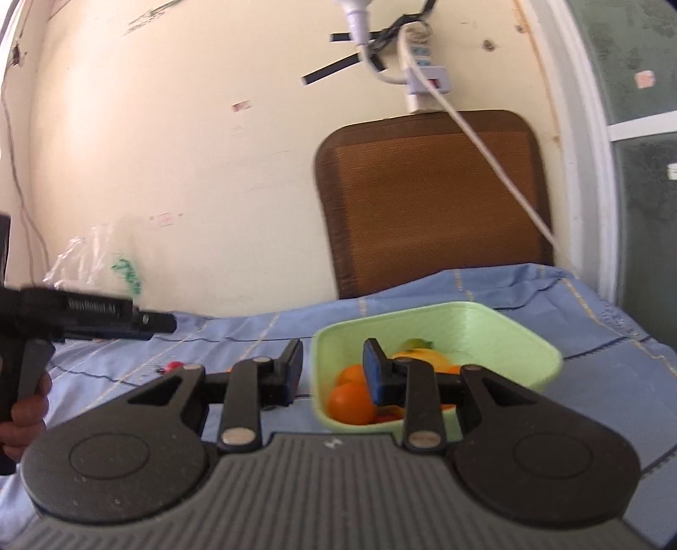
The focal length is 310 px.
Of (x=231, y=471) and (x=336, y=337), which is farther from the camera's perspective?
(x=336, y=337)

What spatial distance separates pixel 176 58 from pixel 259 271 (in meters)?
0.482

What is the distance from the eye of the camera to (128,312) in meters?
0.186

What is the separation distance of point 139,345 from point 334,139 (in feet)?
1.564

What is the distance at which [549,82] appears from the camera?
1.264 ft

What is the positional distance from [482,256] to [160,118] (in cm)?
65.4

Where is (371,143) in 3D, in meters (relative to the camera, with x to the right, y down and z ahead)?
(0.061, -0.193, 0.447)

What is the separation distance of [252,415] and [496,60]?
24.06 inches

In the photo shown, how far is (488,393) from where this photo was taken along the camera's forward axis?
7.1 centimetres

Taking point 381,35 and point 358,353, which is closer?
point 358,353

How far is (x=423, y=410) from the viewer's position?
0.221 ft

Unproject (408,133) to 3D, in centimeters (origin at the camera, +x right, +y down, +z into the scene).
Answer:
(11.8, -20.9, 43.6)

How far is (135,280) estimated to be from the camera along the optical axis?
591 millimetres

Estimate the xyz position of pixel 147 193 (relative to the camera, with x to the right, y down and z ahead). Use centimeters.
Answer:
(-37.5, -16.0, 55.6)

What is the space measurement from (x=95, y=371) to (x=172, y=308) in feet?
0.827

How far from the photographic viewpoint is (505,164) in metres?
0.429

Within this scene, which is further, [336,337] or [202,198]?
[202,198]

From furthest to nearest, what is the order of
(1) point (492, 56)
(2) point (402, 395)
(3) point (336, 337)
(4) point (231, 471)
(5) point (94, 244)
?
(5) point (94, 244), (1) point (492, 56), (3) point (336, 337), (2) point (402, 395), (4) point (231, 471)

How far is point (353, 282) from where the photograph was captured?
1.681 ft

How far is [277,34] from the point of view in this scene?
0.452 metres

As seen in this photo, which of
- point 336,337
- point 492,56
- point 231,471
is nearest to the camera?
point 231,471

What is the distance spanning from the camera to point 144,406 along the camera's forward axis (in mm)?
60

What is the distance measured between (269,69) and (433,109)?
0.958ft
